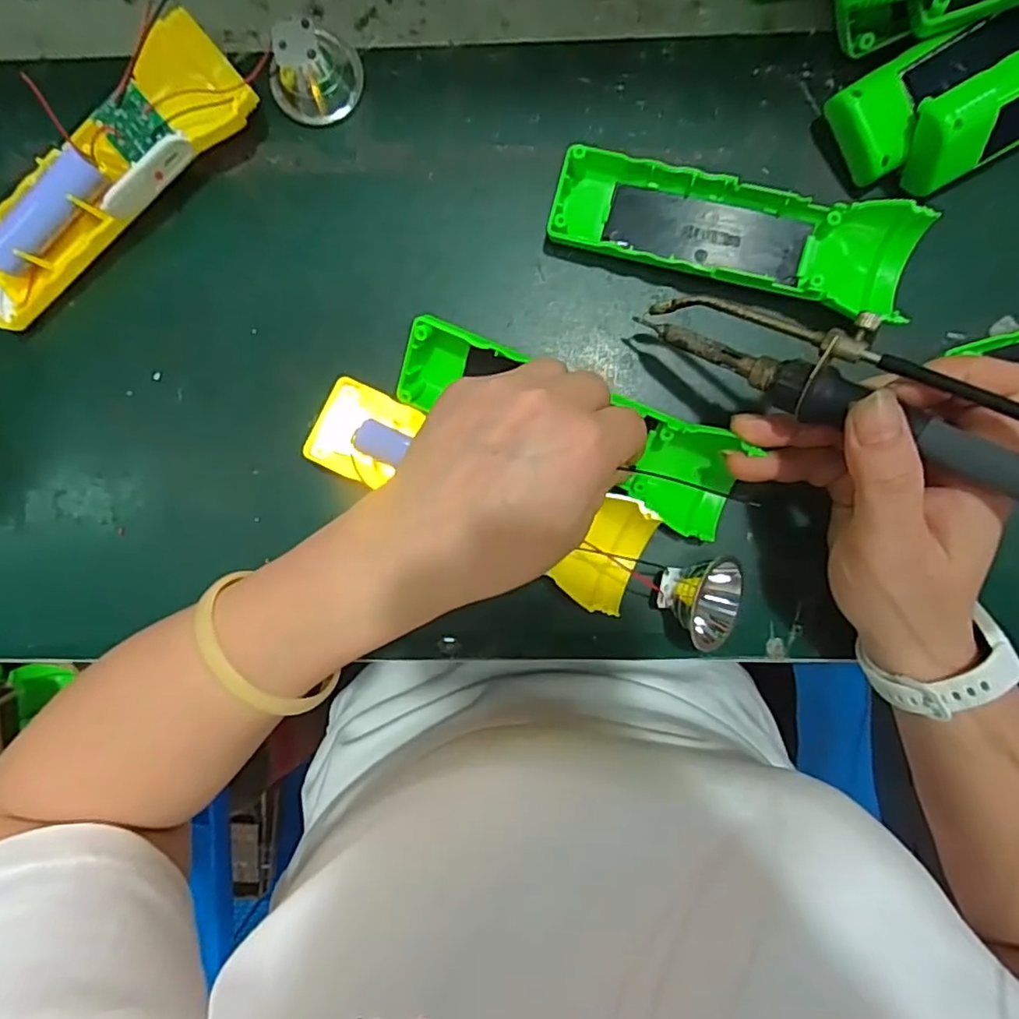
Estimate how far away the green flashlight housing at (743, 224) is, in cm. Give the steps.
Opposite edges: (559, 177), (906, 266)
Actual span ~ 16.6 cm
Span in pixels = sqrt((906 - 559)**2 + (266 - 177)**2) = 358 px
Focal length ~ 610 px
Distance = focal length * actual span / span in pixels = 610 * 16.6 / 358 = 28.3 cm
